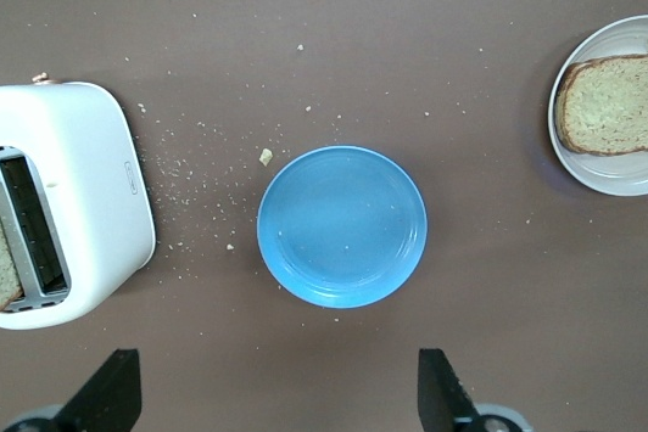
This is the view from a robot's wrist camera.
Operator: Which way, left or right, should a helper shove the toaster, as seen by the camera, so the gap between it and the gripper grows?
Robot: left
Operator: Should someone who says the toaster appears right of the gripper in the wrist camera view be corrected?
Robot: yes
